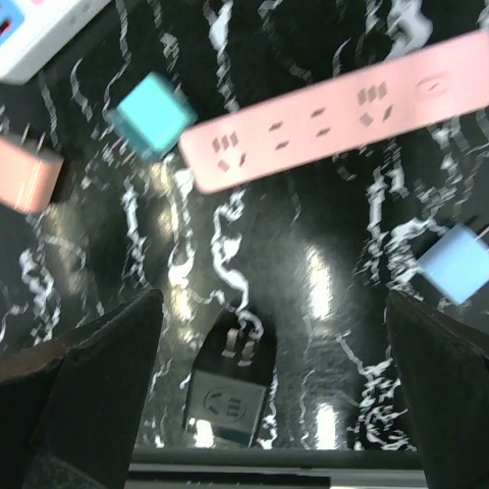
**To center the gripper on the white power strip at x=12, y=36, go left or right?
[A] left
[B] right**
[A]

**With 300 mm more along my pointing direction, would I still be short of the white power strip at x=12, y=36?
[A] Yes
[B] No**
[B]

